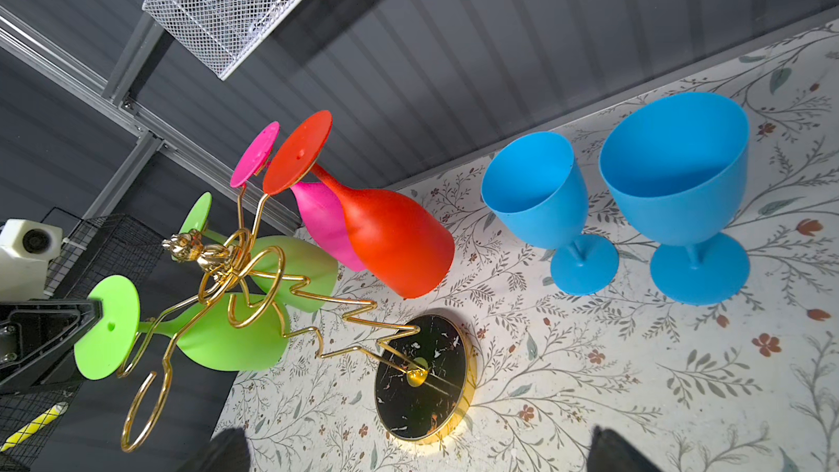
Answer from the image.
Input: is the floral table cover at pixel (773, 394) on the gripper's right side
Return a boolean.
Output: true
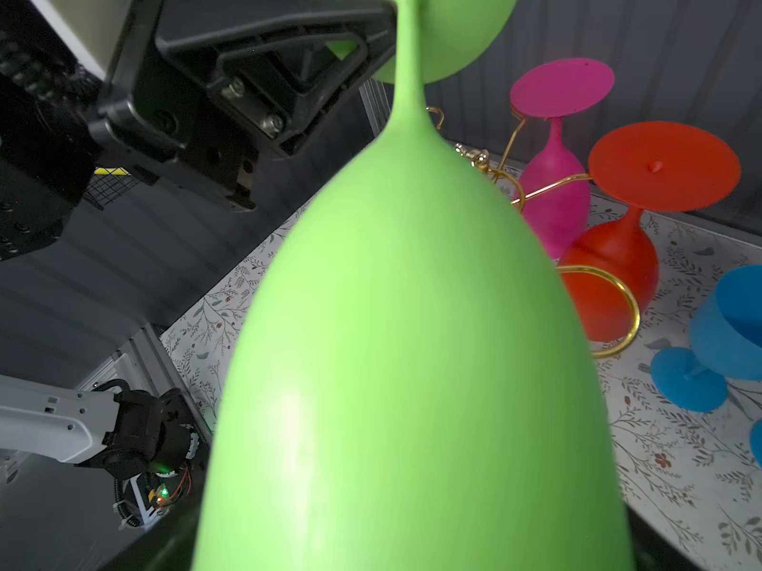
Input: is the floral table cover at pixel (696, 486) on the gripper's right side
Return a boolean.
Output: true
